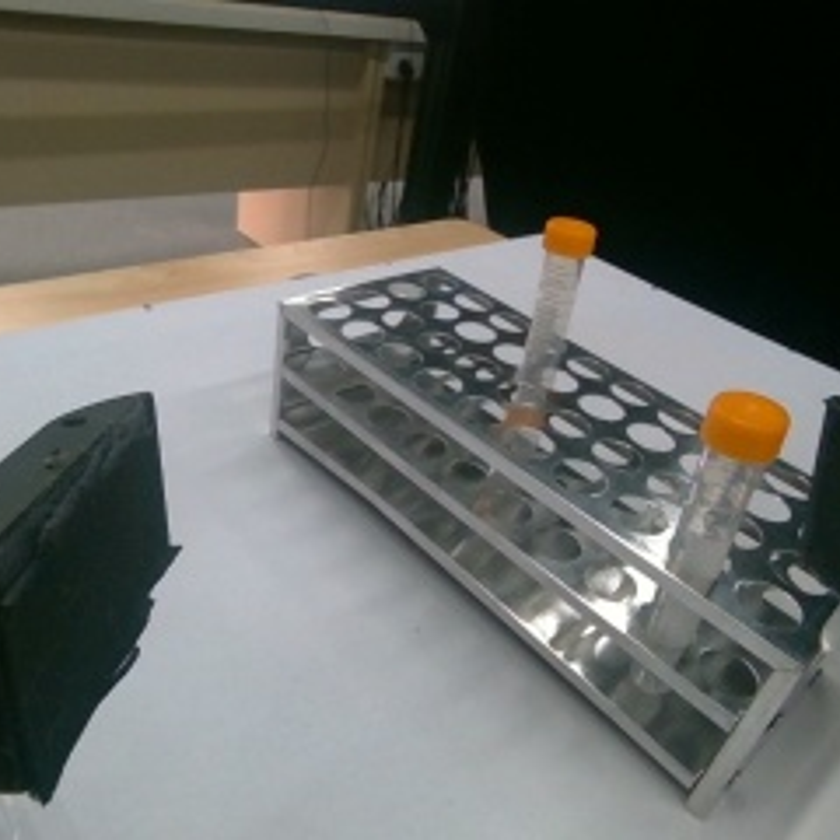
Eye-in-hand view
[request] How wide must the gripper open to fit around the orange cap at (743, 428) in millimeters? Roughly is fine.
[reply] 20
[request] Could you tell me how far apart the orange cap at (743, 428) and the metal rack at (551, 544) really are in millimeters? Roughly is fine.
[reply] 90
